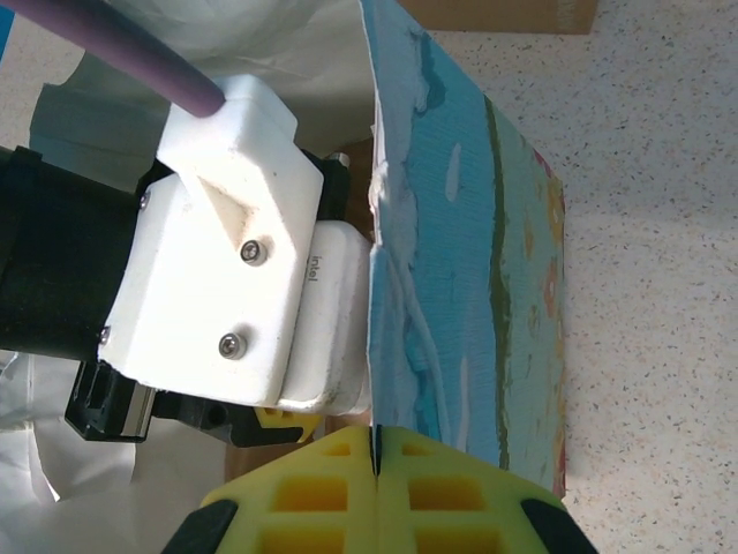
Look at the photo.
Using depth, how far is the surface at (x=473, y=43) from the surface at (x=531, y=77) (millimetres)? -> I'd say 61 millimetres.
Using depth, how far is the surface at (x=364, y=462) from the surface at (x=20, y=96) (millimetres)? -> I'd say 758 millimetres.
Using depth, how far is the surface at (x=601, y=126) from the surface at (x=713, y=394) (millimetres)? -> I'd say 203 millimetres.
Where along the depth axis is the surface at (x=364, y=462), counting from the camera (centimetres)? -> Somewhere near 7.4 centimetres.
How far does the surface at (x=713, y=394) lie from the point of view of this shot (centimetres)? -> Roughly 29.2 centimetres.
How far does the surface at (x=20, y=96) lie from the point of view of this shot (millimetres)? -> Looks like 600 millimetres.
